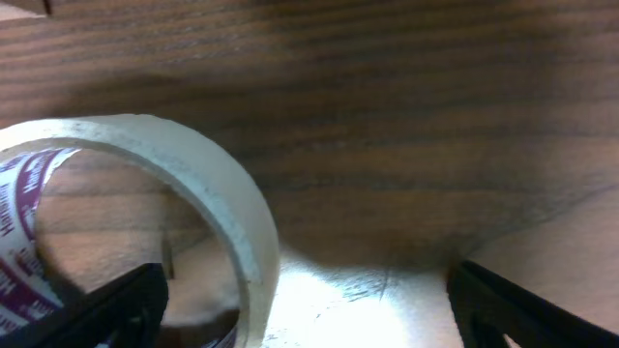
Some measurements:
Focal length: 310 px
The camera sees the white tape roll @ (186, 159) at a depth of 2.7 inches.
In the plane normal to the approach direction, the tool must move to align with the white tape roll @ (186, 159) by 1.0 inches to the left and 1.8 inches up.
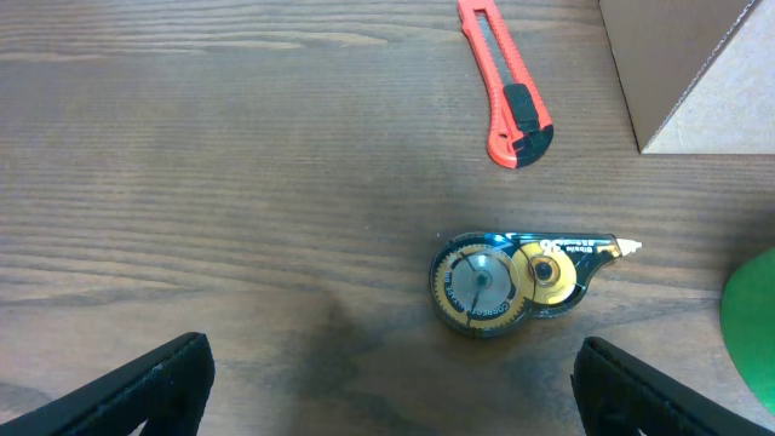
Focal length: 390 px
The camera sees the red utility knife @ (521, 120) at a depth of 9.1 inches.
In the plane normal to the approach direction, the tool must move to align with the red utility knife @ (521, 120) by 3.0 inches to the right and 0.9 inches up.
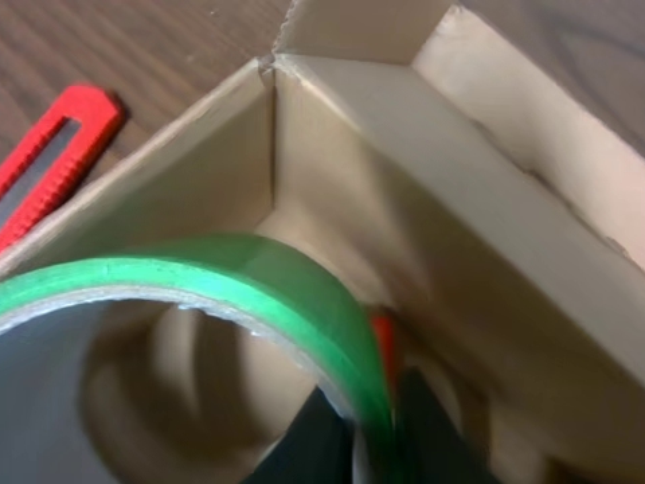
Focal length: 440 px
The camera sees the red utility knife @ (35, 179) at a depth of 7.0 inches.
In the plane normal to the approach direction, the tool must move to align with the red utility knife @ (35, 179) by 5.6 inches to the left and 0.8 inches up.
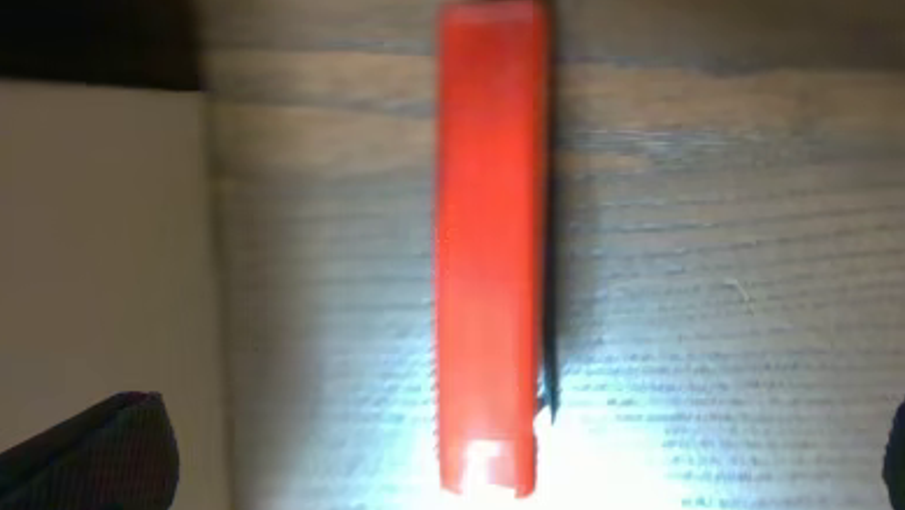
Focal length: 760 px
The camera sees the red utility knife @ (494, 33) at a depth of 6.0 inches.
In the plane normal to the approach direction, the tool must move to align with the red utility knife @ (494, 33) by 0.3 inches to the left and 1.3 inches up.
